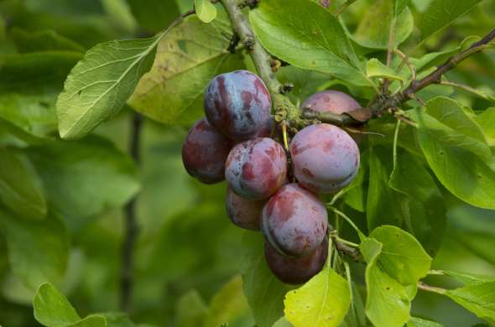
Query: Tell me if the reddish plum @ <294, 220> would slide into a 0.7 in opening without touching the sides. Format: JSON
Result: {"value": false}
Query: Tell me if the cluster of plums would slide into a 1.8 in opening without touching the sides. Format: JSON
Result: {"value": false}
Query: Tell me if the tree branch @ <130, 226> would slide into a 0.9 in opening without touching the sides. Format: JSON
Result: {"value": true}
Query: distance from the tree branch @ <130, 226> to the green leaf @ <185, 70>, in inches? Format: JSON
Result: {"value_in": 13.5}
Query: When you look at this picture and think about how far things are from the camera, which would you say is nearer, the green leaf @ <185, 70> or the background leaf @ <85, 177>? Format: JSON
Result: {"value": "green leaf"}
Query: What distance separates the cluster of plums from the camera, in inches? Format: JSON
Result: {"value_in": 24.8}
